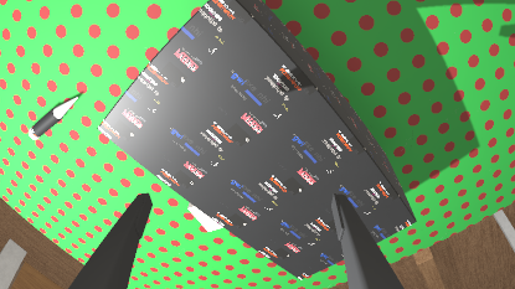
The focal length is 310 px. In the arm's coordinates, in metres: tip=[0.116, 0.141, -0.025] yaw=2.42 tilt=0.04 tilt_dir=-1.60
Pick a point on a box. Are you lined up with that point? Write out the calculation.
Box: pixel (257, 135)
Where the gripper would land: (248, 127)
Gap right in the picture: about 0.005 m
Gap up in the picture: about -0.005 m
Picture right, in the arm's axes = (cos(yaw), sin(yaw)) = (cos(2.42), sin(2.42)) = (-0.751, 0.661)
Picture up, in the arm's axes = (-sin(yaw), cos(yaw)) = (-0.661, -0.751)
Move = gap right * picture right + gap up * picture up = 0.005 * (-0.751, 0.661) + (-0.005) * (-0.661, -0.751) = (0.000, 0.007) m
Target = tip + move = (0.116, 0.141) + (0.000, 0.007) = (0.116, 0.148) m
Distance to move = sqrt(0.000^2 + 0.007^2) = 0.007 m
Lined up (within 0.02 m)? 0.007 < 0.02, so yes
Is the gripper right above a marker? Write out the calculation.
Marker: pixel (50, 119)
Where the gripper would land: (248, 127)
Gap right in the picture: about -0.213 m
Gap up in the picture: about -0.030 m (measured parallel to the ground, though from here the point appears above the landing spot)
Picture right, in the arm's axes = (cos(yaw), sin(yaw)) = (cos(2.42), sin(2.42)) = (-0.751, 0.661)
Picture up, in the arm's axes = (-sin(yaw), cos(yaw)) = (-0.661, -0.751)
Move = gap right * picture right + gap up * picture up = -0.213 * (-0.751, 0.661) + (-0.030) * (-0.661, -0.751) = (0.180, -0.118) m
Target = tip + move = (0.116, 0.141) + (0.180, -0.118) = (0.296, 0.023) m
Distance to move = sqrt(0.180^2 + (-0.118)^2) = 0.215 m
Lined up (within 0.02 m)? 0.215 >= 0.02, so no
